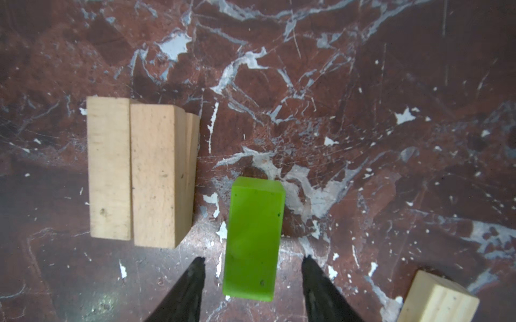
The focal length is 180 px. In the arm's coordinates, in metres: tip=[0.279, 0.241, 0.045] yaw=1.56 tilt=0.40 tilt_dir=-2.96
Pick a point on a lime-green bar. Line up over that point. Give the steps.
Lime-green bar: at (254, 239)
Where the gripper would land: (250, 257)
Offset right in the image: about 0.003 m
Offset up in the image: about 0.010 m
Image right, in the arm's axes = (cos(yaw), sin(yaw)) = (cos(1.56), sin(1.56)) = (0.011, 1.000)
Image up, in the arm's axes = (-sin(yaw), cos(yaw)) = (-1.000, 0.011)
Move = offset right * image right + offset up * image up = 0.003 * (0.011, 1.000) + 0.010 * (-1.000, 0.011) = (-0.010, 0.003) m
New position = tip + move = (0.279, 0.241) + (-0.010, 0.003) = (0.269, 0.244) m
Length of the move = sqrt((-0.010)^2 + 0.003^2) = 0.010 m
Lined up before the move (within 0.02 m)? 0.010 < 0.02, so yes
